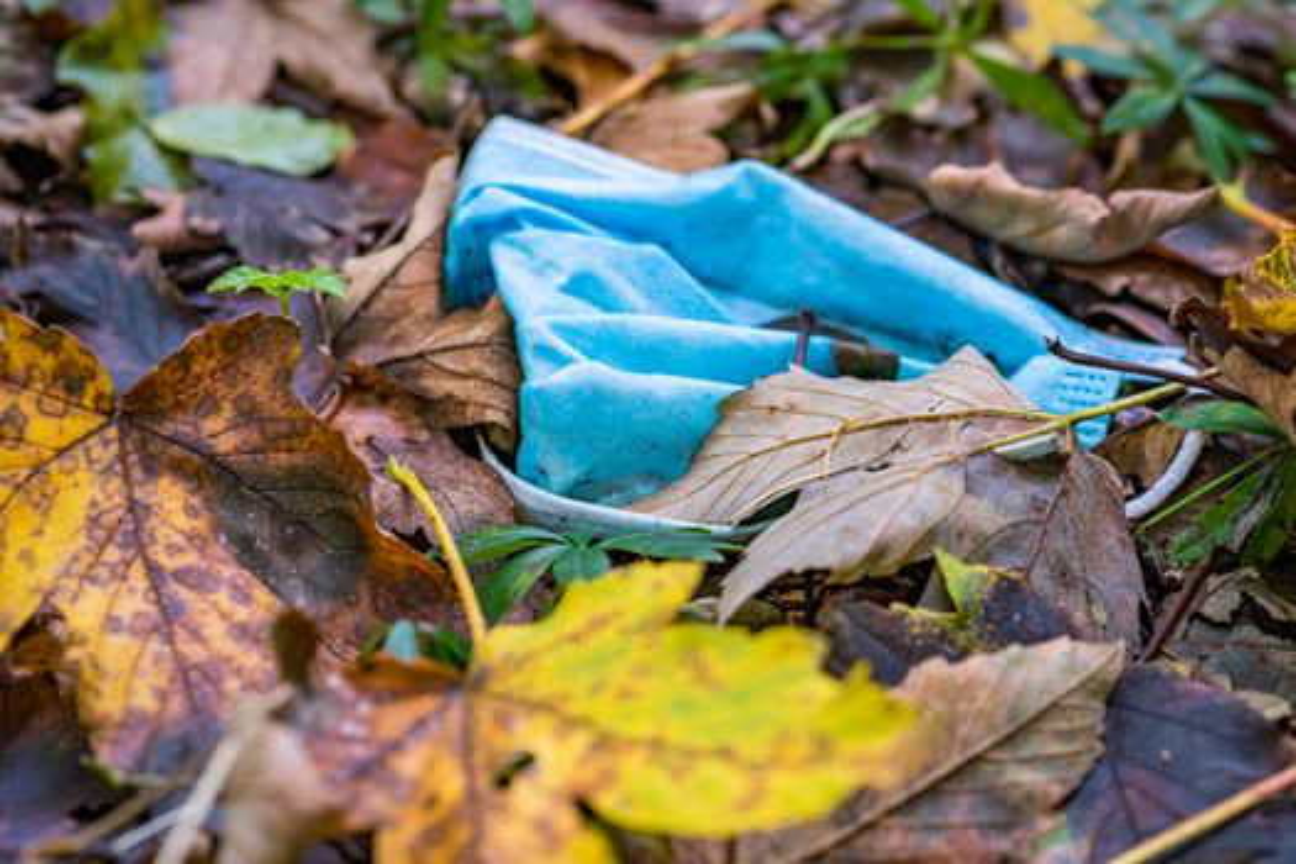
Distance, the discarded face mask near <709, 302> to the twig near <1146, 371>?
approximately 11.4 cm
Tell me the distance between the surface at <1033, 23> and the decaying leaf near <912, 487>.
approximately 27.8 cm
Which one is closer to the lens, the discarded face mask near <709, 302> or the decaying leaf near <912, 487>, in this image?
the decaying leaf
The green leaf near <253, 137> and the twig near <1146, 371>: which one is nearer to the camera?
the twig
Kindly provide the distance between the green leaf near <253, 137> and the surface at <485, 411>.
approximately 16.4 cm
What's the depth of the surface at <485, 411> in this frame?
approximately 43.3 cm
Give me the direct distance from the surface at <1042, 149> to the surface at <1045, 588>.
approximately 23.1 cm
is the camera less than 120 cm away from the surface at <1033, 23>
yes
